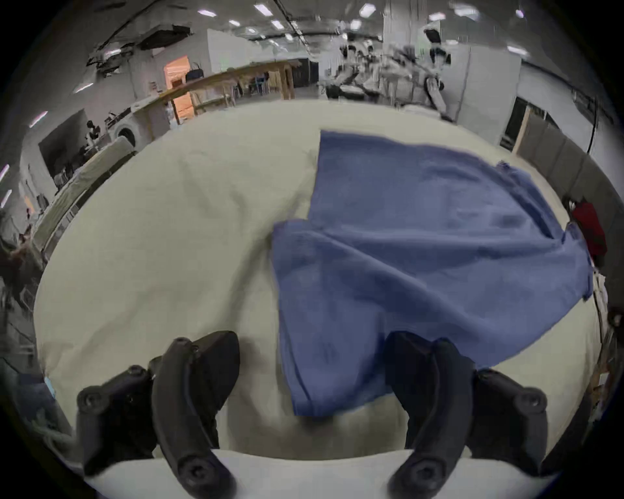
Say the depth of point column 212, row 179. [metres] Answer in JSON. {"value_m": 0.202}
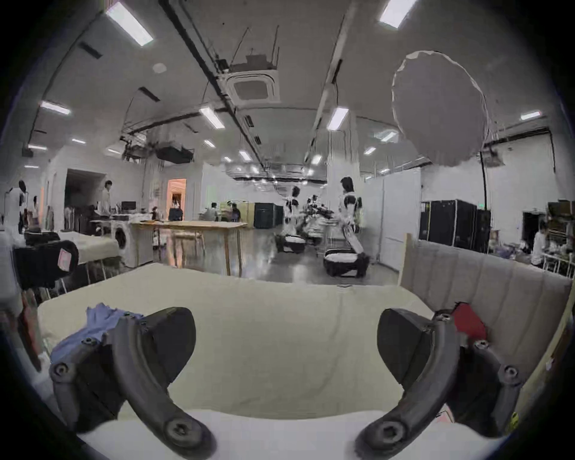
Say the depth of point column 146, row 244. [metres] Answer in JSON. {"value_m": 2.219}
